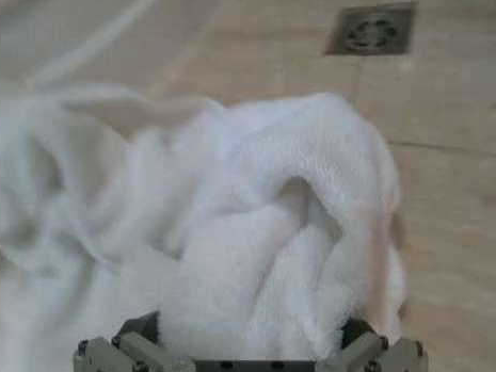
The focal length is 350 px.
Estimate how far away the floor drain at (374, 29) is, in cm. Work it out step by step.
Physical size ≈ 9.7 cm
Edge pixels: (335, 29), (411, 29)
Size in the image = 411 - 335 = 76 px
Depth = focal length · physical size / size in the image = 350 · 9.7 / 76 = 44.7 cm
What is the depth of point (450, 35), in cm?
41.0
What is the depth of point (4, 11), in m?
0.402
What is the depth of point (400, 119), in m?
0.360
